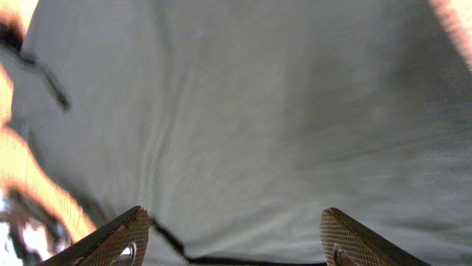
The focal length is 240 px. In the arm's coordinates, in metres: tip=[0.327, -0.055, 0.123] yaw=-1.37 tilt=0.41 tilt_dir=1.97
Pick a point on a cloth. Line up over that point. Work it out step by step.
Cloth: pixel (266, 111)
Going straight down, the gripper lands at: (297, 103)
Error right in the image ≈ -0.026 m
Error up in the image ≈ -0.012 m
Image right, in the arm's axes = (cos(yaw), sin(yaw)) = (cos(-1.37), sin(-1.37)) = (0.199, -0.980)
Image up, in the arm's axes = (-sin(yaw), cos(yaw)) = (0.980, 0.199)
Move = error right · image right + error up · image up = -0.026 · (0.199, -0.980) + (-0.012) · (0.980, 0.199) = (-0.017, 0.023) m
Target = tip + move = (0.327, -0.055) + (-0.017, 0.023) = (0.310, -0.032) m
Length of the move = √((-0.017)² + 0.023²) = 0.029 m
Lined up before the move (within 0.02 m)? 0.029 ≥ 0.02, so no
